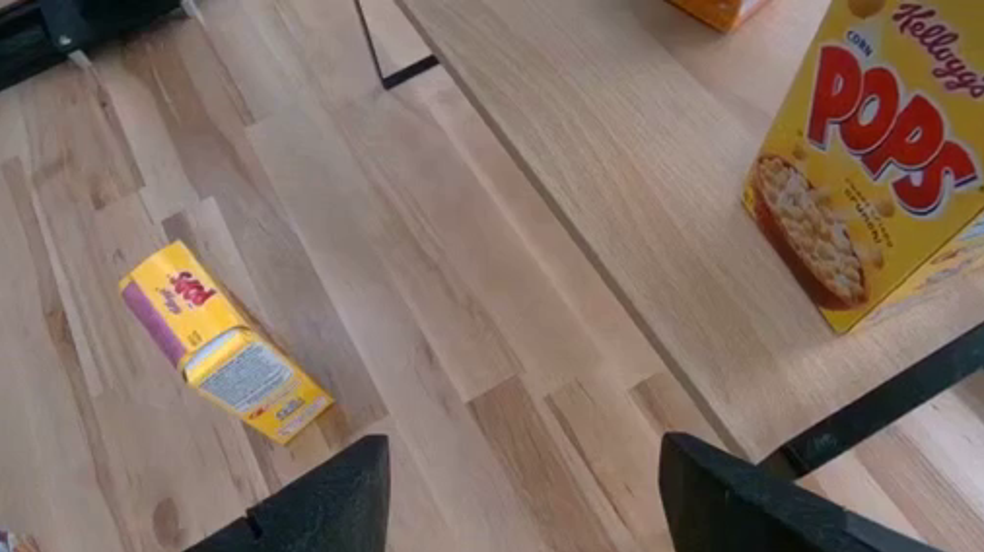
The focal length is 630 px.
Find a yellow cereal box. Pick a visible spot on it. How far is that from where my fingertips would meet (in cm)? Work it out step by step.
Where the fingertips would meet: pixel (533, 458), depth ≈ 10.9 cm
Yellow cereal box: pixel (234, 366), depth ≈ 30.2 cm
Forward = object depth - fingertip depth = 30.2 - 10.9 = 19.3 cm
Right of the fingertips ≈ -12.5 cm
Down from the fingertips ≈ -1.1 cm
Distance = √(forward² + right² + down²) = √(19.3² + (-12.5)² + (-1.1)²) = 23.0 cm
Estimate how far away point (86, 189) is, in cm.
50.7
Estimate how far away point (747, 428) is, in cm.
22.7
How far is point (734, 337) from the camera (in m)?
0.24
